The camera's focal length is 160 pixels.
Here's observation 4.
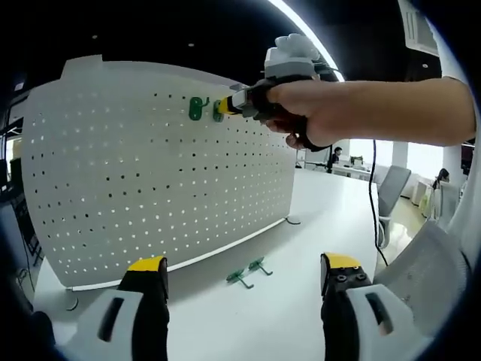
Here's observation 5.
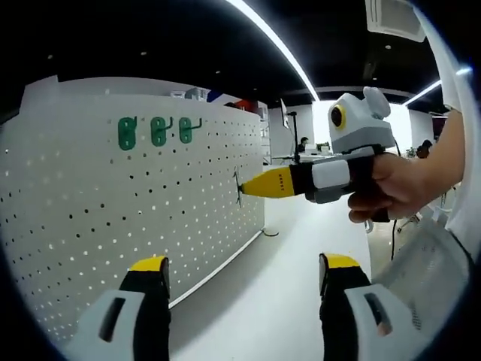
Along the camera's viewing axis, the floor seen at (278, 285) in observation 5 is 0.280 m out.
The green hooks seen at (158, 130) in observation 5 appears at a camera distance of 0.202 m.
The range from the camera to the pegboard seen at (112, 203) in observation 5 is 0.154 m.
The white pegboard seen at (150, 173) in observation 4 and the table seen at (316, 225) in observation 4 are 0.518 m apart.
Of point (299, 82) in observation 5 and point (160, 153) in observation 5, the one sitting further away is point (299, 82) in observation 5.
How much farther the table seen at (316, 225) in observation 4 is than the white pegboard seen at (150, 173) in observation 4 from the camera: 0.277 m.
